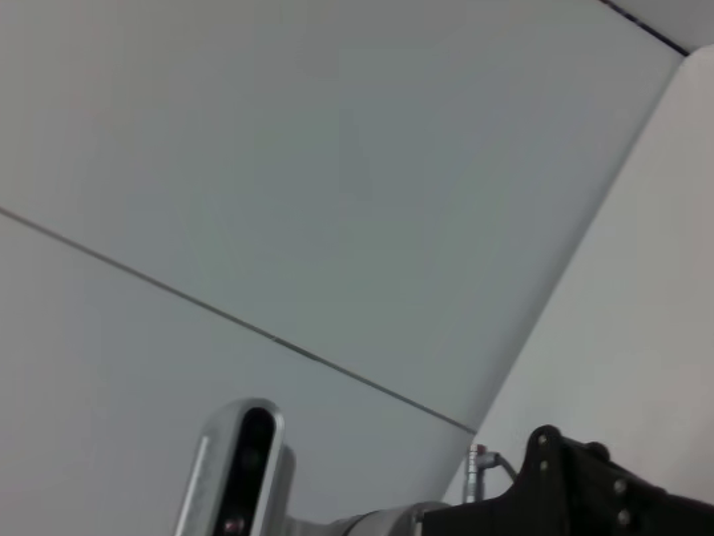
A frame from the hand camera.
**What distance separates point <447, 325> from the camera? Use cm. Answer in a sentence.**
Point <447, 325> has a depth from the camera of 78.1 cm.

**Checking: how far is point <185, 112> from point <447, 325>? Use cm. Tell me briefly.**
Straight-line distance, point <185, 112> to point <447, 325>: 31.5 cm.

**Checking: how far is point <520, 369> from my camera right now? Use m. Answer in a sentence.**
The camera is separated from point <520, 369> by 0.740 m.

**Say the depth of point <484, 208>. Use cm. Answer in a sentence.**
Point <484, 208> sits 77.4 cm from the camera.

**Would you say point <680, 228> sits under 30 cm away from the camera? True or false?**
false

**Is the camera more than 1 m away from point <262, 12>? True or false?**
false

